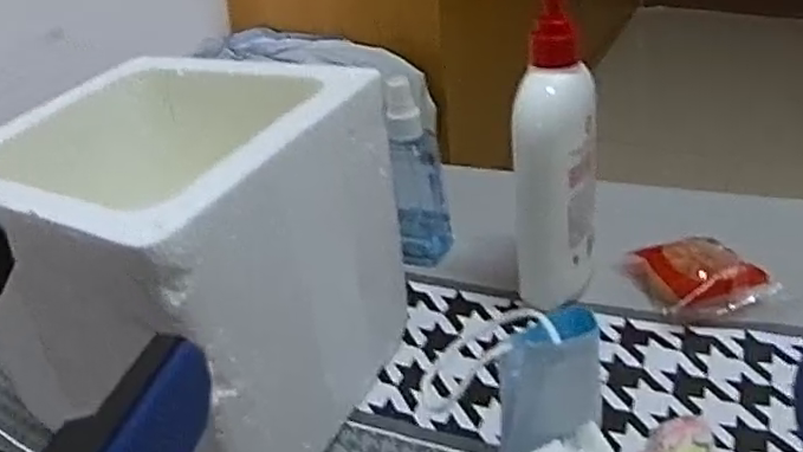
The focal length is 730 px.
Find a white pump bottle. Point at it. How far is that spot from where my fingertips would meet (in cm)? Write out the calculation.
Where the fingertips would meet: at (506, 336), depth ≈ 12.9 cm
White pump bottle: at (554, 160), depth ≈ 38.8 cm
Forward = object depth - fingertip depth = 38.8 - 12.9 = 25.9 cm
Right of the fingertips ≈ 2.8 cm
Down from the fingertips ≈ -2.4 cm
Total distance = √(forward² + right² + down²) = √(25.9² + 2.8² + (-2.4)²) = 26.2 cm
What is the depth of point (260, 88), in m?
0.368
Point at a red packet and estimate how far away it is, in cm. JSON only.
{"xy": [695, 270], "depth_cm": 41.6}
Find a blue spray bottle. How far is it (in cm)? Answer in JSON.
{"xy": [415, 181], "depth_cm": 46.4}
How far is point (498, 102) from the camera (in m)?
1.941
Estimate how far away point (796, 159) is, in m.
2.198
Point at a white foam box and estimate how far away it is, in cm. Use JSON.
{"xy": [180, 232], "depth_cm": 22.5}
